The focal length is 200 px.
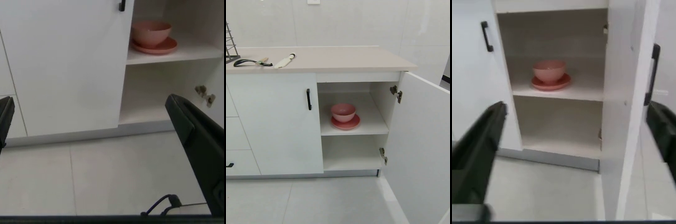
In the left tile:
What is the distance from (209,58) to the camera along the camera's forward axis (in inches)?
33.81

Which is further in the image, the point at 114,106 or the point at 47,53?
the point at 114,106

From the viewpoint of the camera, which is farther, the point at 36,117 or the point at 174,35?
the point at 174,35

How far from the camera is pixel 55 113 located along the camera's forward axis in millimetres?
786

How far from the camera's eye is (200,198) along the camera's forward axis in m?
0.824

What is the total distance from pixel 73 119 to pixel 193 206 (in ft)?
1.811

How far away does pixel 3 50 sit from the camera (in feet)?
1.952

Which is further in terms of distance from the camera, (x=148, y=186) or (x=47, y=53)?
(x=148, y=186)

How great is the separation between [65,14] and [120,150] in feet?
2.035

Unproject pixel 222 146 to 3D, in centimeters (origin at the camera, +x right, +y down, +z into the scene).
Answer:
(4.8, 1.5, 9.9)

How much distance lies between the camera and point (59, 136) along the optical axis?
0.925 metres

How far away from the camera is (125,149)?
0.968m

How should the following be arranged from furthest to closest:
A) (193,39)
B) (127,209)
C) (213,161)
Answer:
(193,39) → (127,209) → (213,161)

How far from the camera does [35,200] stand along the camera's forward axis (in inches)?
28.87

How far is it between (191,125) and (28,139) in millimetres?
887

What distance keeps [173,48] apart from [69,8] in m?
0.428

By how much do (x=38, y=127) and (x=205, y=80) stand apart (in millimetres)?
729

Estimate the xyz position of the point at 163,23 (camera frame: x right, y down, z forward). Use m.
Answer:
(0.195, -0.346, 0.855)

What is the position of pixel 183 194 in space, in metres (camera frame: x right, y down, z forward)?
(0.267, 0.316, 0.833)

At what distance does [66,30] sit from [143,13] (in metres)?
0.686

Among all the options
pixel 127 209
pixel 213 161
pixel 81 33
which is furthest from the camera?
pixel 127 209

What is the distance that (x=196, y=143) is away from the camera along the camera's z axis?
108mm

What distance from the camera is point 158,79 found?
1.177 m
